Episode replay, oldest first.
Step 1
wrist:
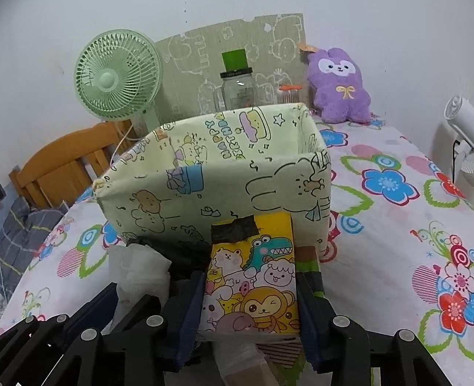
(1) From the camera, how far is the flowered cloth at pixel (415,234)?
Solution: Looks like 7 inches.
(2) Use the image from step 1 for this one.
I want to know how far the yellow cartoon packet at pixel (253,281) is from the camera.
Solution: Maybe 4 inches.
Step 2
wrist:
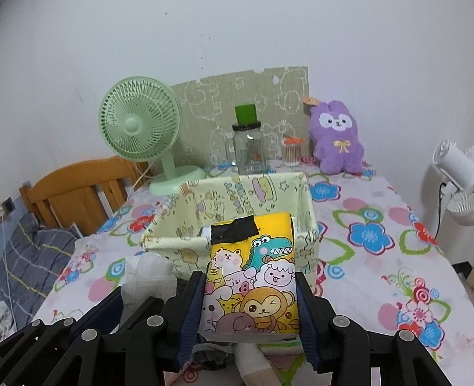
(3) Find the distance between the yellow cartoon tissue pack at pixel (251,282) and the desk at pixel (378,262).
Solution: My estimate is 10 inches.
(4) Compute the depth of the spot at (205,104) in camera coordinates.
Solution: Estimated at 26 inches.
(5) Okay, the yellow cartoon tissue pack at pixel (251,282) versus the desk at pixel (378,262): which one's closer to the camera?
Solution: The yellow cartoon tissue pack is closer to the camera.
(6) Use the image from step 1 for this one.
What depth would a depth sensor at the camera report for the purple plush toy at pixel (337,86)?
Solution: Approximately 17 inches.
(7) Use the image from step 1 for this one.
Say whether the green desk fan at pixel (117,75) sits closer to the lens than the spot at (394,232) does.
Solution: No
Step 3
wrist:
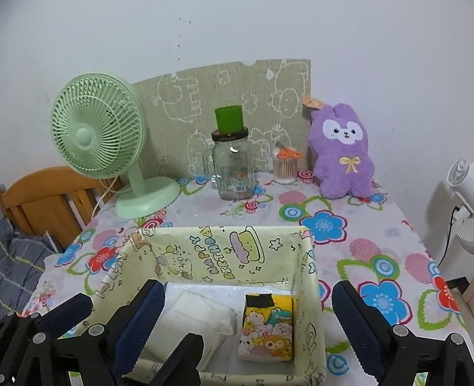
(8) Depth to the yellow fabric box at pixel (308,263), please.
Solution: It's roughly 7 inches from the lens.
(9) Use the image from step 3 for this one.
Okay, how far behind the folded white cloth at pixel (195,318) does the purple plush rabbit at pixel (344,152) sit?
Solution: Just about 8 inches.
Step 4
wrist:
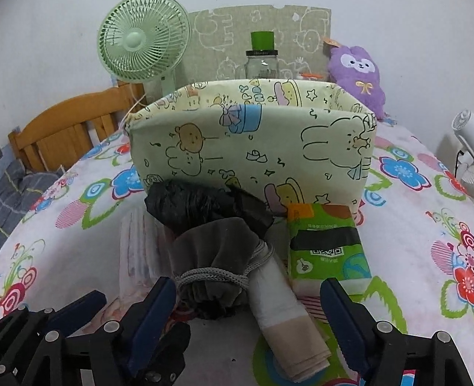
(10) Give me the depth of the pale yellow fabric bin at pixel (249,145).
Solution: It's 6 inches away.
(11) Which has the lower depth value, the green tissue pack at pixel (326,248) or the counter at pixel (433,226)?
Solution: The nearer one is the green tissue pack.
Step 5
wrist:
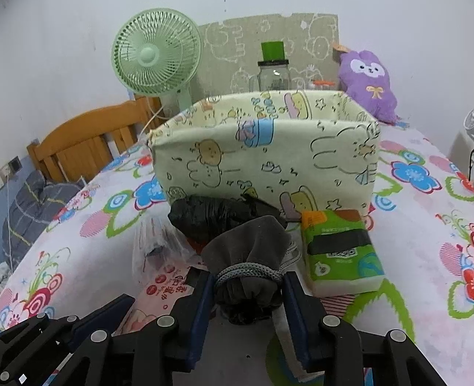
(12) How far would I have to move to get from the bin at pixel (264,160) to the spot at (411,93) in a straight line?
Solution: Just about 26 inches.
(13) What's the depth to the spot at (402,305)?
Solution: Roughly 5 inches.
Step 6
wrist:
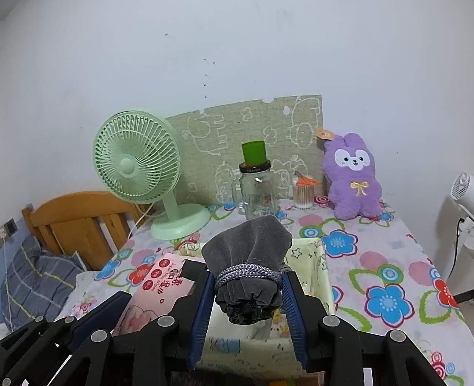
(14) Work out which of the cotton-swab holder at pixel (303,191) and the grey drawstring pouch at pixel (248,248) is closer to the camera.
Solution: Should be the grey drawstring pouch.
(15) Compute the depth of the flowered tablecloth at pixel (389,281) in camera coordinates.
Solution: Around 11 inches.
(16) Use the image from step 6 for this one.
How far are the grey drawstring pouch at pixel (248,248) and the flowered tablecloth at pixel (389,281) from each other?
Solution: Looks like 12 inches.
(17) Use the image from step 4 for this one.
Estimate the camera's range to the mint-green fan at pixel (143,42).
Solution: I'd estimate 14 inches.
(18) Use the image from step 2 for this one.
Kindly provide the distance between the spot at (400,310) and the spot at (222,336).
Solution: roughly 9 inches
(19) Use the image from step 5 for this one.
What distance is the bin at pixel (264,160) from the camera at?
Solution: The bin at pixel (264,160) sits about 7 inches away.
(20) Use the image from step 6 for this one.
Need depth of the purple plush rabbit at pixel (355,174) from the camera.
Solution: 18 inches.
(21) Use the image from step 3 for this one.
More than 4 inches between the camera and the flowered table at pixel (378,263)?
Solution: Yes
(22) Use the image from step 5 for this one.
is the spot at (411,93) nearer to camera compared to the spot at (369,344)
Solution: No
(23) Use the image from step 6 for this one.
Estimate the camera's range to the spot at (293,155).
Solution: Approximately 24 inches.
